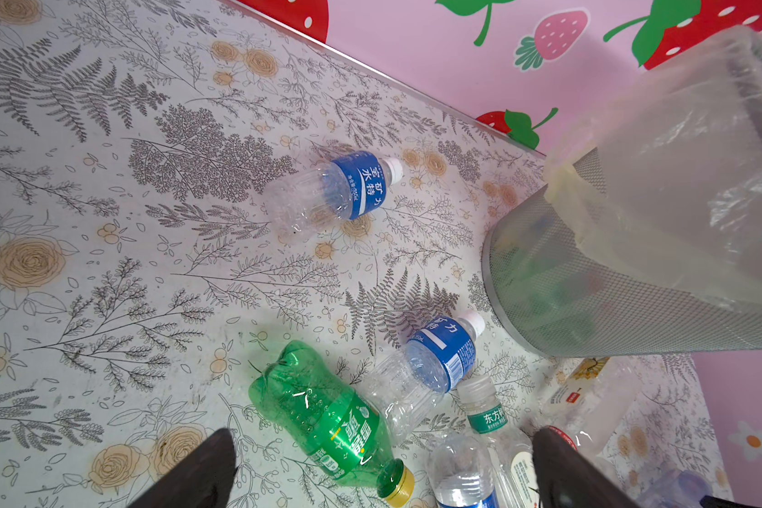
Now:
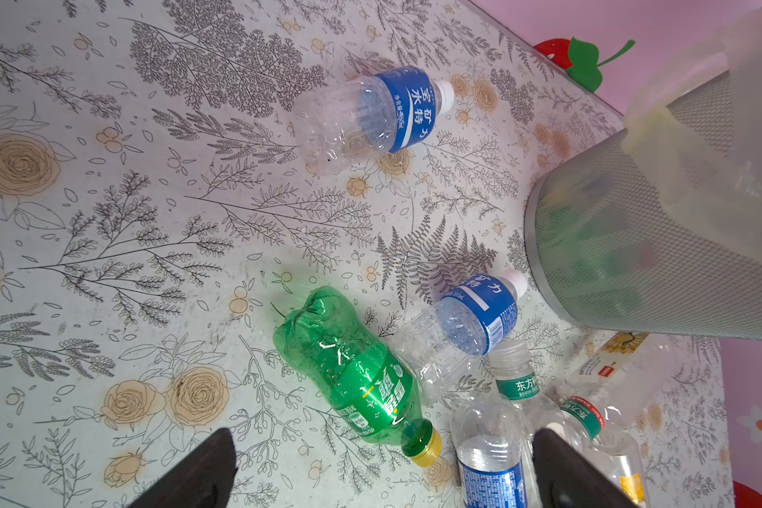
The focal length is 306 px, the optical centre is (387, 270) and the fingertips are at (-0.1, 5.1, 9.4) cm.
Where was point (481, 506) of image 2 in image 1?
out of view
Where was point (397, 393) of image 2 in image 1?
[363, 433]
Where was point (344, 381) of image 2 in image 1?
[318, 429]
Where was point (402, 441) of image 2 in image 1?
[376, 483]
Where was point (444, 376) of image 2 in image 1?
[407, 414]
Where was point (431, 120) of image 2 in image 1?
[383, 191]
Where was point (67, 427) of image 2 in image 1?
[56, 494]
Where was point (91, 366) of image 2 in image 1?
[82, 434]
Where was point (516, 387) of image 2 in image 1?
[484, 421]
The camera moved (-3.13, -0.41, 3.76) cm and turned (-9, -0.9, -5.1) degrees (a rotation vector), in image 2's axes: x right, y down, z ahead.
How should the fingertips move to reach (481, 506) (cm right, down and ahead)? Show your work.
Match in image 1: out of view, so can't triangulate
Depth ~ 26.8 cm
Right of the camera ~ 8.4 cm
Down from the camera ~ 19.3 cm
Offset = (right, down, depth) - fingertips = (8.4, 19.3, 26.8) - (-0.1, 5.1, 9.4) = (8.5, 14.2, 17.4) cm
Between the fingers? no
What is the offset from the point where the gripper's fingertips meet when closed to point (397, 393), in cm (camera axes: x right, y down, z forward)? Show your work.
Match in image 1: (363, 433)
Lens distortion: small
Without the rotation = (363, 433) rotated by (9, 0.9, 5.1) degrees = (358, 373)
Disparity in x = 358 - 397 = -39 px
Pixels from centre = 358 - 387 = -29 px
Depth = (focal length * move right - pixels from centre * move ahead) / disparity = (306 * (-3.13) - (-29) * 3.76) / (-39) = (-957.78 - (-109.04)) / (-39) = -848.74 / (-39) = 21.8 cm
Right of the camera ~ 0.7 cm
Down from the camera ~ 8.2 cm
Offset = (right, down, depth) - fingertips = (0.7, 8.2, 21.8) - (-0.1, 5.1, 9.4) = (0.8, 3.1, 12.4) cm
Between the fingers? no
